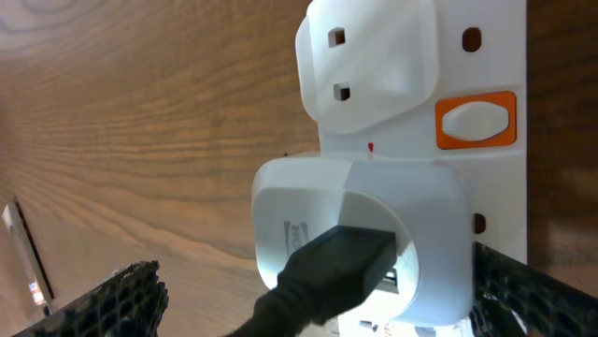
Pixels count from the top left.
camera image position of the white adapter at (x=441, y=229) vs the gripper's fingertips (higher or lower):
higher
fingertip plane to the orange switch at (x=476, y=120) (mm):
14
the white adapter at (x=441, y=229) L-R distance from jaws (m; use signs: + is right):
0.034
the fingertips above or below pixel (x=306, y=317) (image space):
above
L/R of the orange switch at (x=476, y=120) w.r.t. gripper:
right
